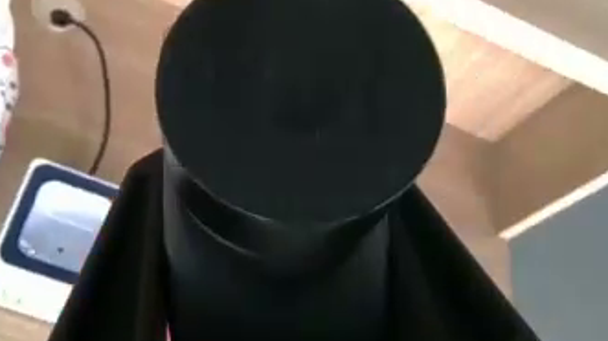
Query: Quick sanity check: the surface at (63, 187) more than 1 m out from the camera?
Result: no
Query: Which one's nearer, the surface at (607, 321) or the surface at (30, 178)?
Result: the surface at (30, 178)
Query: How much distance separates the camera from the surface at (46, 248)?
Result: 0.462 m
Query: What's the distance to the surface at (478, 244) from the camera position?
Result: 0.757 m
